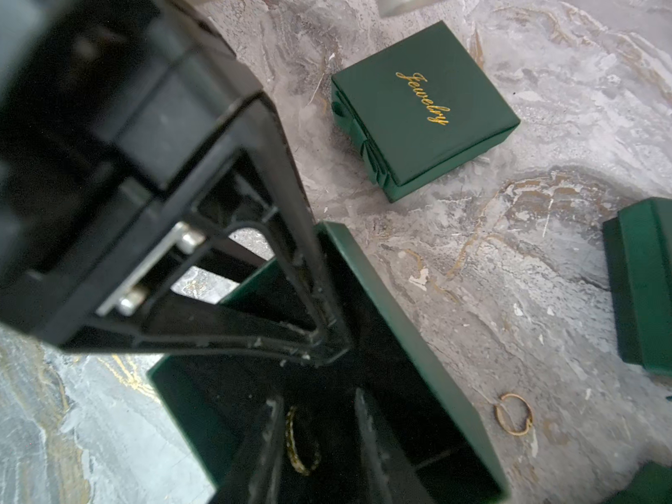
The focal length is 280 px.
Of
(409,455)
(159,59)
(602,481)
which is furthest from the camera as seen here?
(602,481)

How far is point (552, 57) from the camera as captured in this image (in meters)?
0.229

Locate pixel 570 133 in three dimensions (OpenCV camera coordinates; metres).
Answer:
(0.171, -0.081, 0.213)

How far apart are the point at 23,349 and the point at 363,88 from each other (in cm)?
27.2

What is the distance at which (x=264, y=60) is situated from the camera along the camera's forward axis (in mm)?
229

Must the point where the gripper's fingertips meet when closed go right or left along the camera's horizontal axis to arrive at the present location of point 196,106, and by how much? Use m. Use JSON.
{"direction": "left", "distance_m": 0.018}

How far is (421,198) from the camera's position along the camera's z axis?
20.1cm

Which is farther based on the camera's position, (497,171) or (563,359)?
(497,171)

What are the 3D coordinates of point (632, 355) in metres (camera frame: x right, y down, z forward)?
(0.166, 0.054, 0.168)

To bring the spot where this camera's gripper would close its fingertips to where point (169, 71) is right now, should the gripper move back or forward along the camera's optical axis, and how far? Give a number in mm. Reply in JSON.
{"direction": "back", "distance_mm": 54}

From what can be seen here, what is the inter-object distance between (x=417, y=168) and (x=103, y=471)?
0.248 m

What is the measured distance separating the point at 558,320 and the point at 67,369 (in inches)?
12.26

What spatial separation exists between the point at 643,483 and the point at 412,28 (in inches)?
12.40

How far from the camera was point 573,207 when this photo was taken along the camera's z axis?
0.200 m

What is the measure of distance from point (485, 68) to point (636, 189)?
13.2 cm

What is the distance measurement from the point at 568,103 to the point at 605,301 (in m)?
0.137

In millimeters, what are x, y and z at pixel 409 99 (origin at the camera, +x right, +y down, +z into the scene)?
(46, -89, 178)

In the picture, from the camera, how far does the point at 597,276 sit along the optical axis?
0.189 m

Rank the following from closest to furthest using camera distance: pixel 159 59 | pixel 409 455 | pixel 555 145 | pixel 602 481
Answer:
pixel 159 59, pixel 409 455, pixel 602 481, pixel 555 145

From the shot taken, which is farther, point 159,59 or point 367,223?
point 367,223

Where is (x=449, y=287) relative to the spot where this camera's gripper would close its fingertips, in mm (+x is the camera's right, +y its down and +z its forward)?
(77, -28, 91)

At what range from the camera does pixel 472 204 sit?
20.0cm

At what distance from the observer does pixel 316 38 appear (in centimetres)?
23.4

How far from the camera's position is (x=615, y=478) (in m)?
0.163

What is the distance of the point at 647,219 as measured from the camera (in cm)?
16.4

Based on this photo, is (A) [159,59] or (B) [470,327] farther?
(B) [470,327]

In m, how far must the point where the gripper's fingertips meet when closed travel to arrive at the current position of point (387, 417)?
0.025
